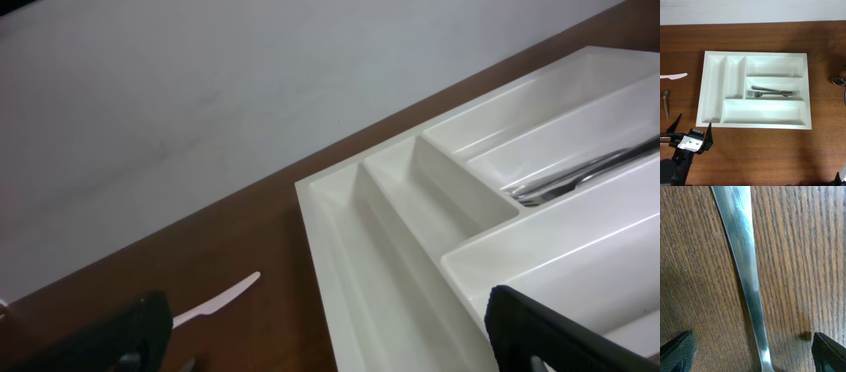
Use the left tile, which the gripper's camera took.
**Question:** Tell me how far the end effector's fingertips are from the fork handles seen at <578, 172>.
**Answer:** 34.6 centimetres

